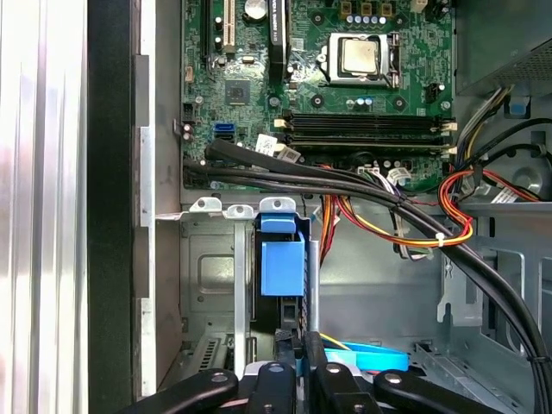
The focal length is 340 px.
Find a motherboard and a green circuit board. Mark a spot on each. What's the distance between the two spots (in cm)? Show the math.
Motherboard: at (346, 81), depth ~ 30.4 cm
Green circuit board: at (426, 40), depth ~ 31.3 cm
Offset in the image plane ~ 8.7 cm
Depth offset = 31.3 - 30.4 = 0.9 cm
Distance = sqrt(offset in the image plane**2 + depth offset**2) = sqrt(8.7**2 + 0.9**2) = 8.7 cm
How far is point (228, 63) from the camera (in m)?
0.30
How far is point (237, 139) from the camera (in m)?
0.30
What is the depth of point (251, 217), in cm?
16.5
